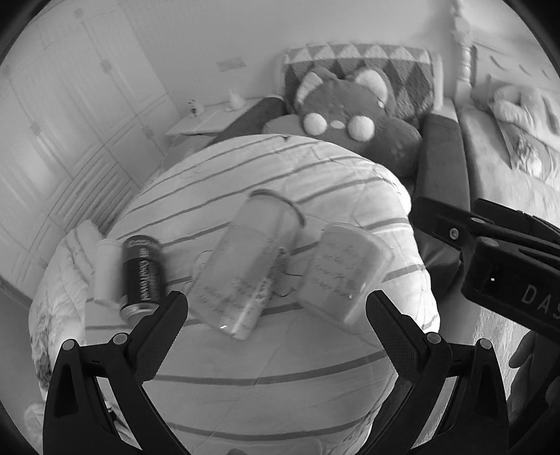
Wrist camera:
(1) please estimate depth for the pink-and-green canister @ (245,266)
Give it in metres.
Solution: About 0.172 m.
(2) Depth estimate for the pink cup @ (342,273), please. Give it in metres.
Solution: About 0.146 m.
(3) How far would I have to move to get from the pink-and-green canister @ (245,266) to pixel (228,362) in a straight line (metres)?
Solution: About 0.101 m.
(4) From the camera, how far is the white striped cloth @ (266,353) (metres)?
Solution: About 0.174 m.
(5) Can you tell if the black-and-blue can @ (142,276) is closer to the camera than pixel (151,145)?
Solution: Yes.
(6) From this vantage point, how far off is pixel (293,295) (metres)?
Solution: About 0.204 m.
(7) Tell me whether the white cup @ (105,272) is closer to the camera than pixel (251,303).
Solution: No.
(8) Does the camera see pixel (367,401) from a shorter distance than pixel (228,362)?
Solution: Yes.
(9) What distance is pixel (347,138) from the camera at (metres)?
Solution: About 0.688 m.
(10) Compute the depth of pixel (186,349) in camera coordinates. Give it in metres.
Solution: About 0.195 m.
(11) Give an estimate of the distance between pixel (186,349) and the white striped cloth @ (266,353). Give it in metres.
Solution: About 0.094 m.
